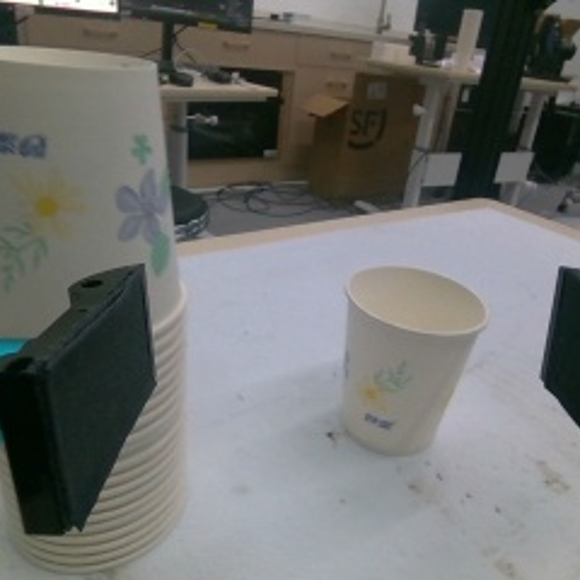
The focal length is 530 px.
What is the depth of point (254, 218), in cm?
238.8
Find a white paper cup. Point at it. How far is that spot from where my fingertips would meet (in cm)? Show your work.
Where the fingertips would meet: pixel (350, 318), depth ≈ 11.2 cm
White paper cup: pixel (392, 404), depth ≈ 25.3 cm
Forward = object depth − fingertip depth = 25.3 − 11.2 = 14.1 cm
Right of the fingertips ≈ 3.4 cm
Down from the fingertips ≈ 5.0 cm
Straight-line distance = √(forward² + right² + down²) = √(14.1² + 3.4² + 5.0²) = 15.3 cm
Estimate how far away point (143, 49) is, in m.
2.217
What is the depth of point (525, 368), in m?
0.363
